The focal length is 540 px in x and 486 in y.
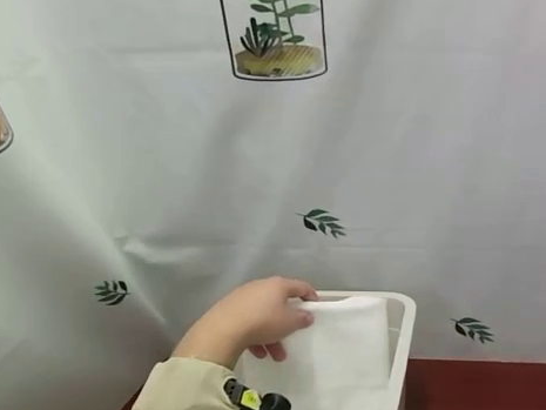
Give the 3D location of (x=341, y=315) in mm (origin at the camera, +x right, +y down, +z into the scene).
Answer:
(75, 134, 578)

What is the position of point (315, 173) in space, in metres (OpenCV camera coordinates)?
(0.058, -0.045, 0.705)

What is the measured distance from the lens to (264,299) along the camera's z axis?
1.695 feet

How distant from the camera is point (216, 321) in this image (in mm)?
488

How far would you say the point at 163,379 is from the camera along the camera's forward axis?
17.14 inches

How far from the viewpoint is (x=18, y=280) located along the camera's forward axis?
0.608 m

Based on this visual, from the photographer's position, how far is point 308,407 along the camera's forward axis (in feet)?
1.914

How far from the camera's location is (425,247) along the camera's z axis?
704 mm

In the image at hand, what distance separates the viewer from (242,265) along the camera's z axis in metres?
0.786

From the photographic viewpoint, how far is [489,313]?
0.709 meters

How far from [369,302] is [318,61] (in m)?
0.308

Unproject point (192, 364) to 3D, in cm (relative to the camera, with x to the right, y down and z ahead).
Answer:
(-6.2, 14.0, 43.4)

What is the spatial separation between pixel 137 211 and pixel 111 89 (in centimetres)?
18.1

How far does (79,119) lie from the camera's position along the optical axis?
0.720 m
